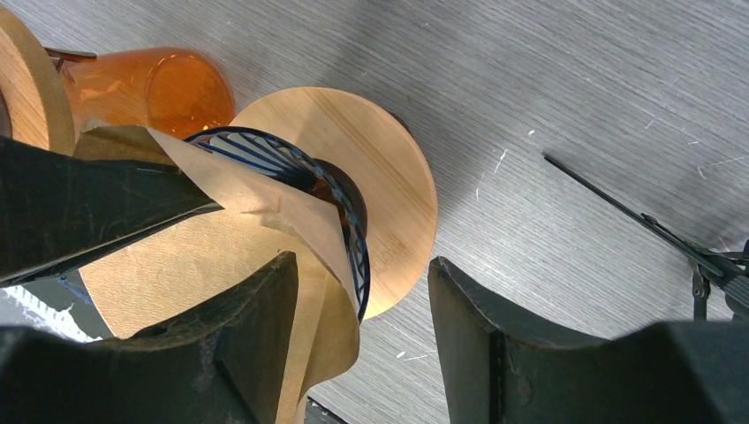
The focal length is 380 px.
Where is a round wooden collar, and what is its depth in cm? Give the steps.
Pixel: (329, 121)
Edges: (292, 88), (421, 274)
Span in pixels = sqrt((421 - 292)**2 + (274 - 88)**2) = 226 px
True span ~ 10.4 cm
Distance from the camera = focal length * true span / span in pixels = 380 * 10.4 / 226 = 17.5 cm
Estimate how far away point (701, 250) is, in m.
0.218
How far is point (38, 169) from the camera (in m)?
0.065
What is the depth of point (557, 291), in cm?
26.1
